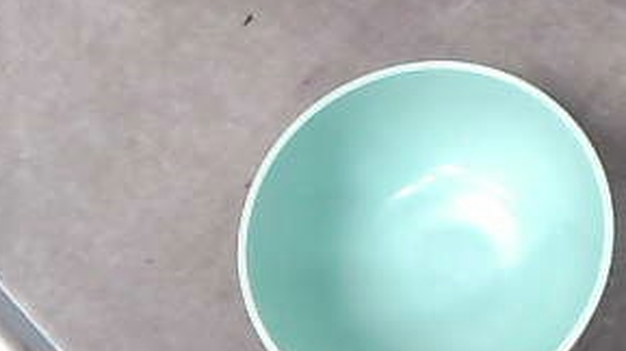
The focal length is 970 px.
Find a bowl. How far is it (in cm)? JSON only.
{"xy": [423, 239], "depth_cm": 36.0}
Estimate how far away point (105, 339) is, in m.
0.38
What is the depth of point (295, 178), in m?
0.35
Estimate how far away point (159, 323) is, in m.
0.38
